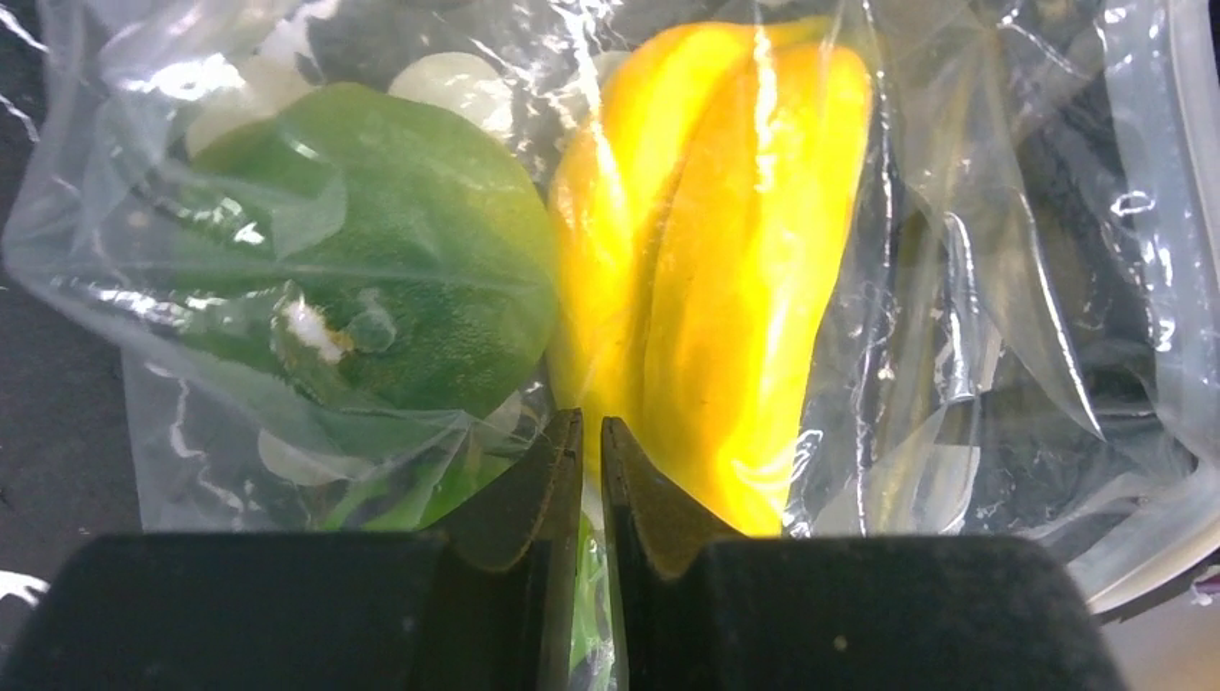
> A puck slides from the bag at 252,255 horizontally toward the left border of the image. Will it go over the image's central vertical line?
No
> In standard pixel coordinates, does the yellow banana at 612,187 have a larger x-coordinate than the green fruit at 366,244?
Yes
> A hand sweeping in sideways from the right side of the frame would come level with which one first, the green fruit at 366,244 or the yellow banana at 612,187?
The yellow banana
